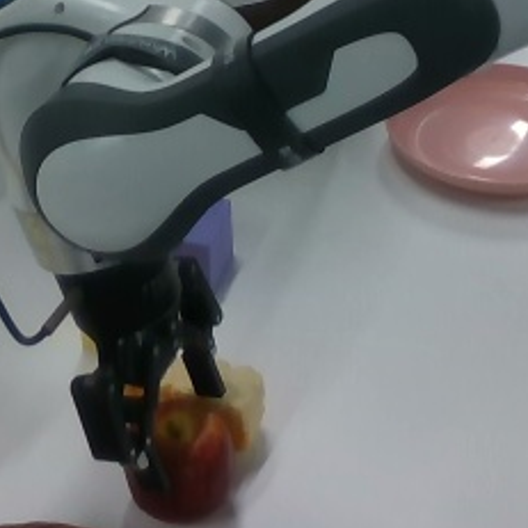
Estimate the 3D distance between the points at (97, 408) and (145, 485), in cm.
7.9
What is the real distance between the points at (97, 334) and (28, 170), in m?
0.197
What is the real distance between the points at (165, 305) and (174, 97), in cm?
24.0
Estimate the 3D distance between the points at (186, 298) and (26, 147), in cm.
28.5
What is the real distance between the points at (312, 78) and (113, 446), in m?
0.340
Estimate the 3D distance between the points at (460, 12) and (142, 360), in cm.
36.9
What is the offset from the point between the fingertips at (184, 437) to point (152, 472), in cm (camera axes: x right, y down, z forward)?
-2.4, 1.0, -4.7
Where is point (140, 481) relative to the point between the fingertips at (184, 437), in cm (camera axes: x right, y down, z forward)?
-3.2, 1.7, -4.2
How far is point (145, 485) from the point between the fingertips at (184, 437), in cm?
5.6
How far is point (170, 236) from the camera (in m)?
0.706
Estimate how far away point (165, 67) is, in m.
0.724
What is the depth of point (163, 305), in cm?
86.8
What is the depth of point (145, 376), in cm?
88.6
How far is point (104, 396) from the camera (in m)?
0.851
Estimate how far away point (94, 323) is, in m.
0.868
